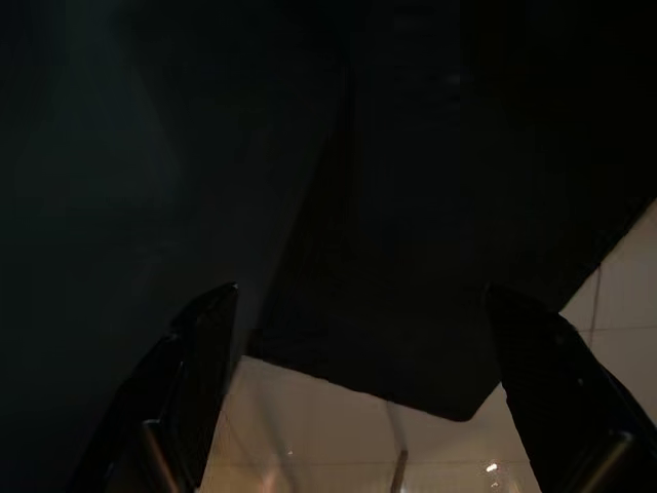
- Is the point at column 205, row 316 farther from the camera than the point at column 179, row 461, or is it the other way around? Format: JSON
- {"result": "point at column 205, row 316"}
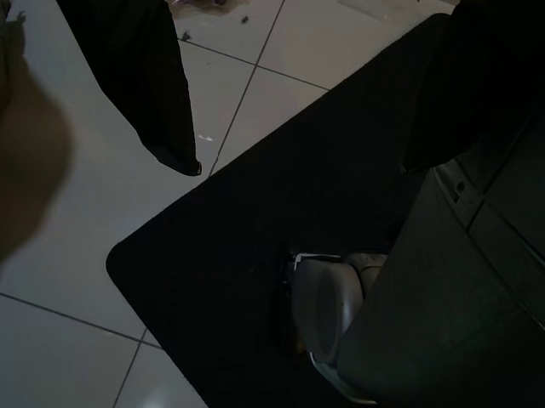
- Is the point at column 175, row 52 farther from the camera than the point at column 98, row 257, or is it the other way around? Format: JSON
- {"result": "point at column 98, row 257"}
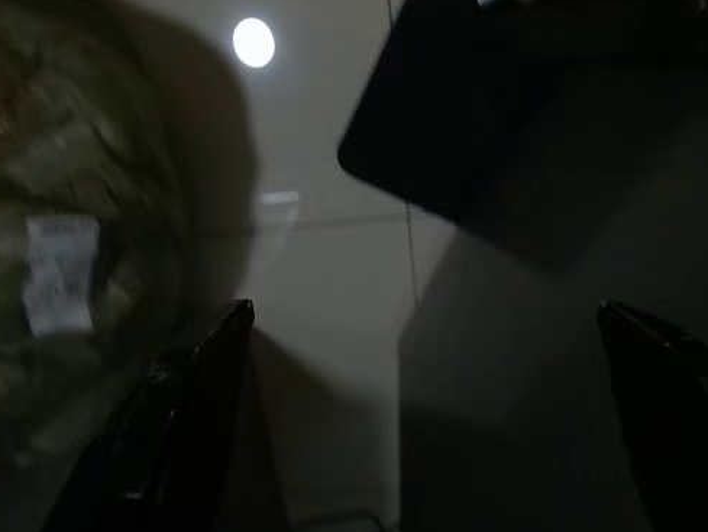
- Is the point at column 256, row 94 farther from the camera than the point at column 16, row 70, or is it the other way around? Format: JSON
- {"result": "point at column 256, row 94"}
